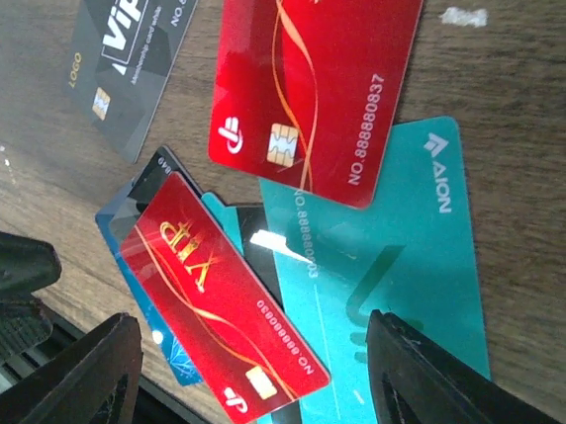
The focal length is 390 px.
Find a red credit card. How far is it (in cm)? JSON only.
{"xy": [252, 358], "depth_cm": 13.3}
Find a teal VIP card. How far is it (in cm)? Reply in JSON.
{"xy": [398, 256], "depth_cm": 9.8}
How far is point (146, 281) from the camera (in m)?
0.159
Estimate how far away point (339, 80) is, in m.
0.096
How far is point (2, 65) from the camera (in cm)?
19.4
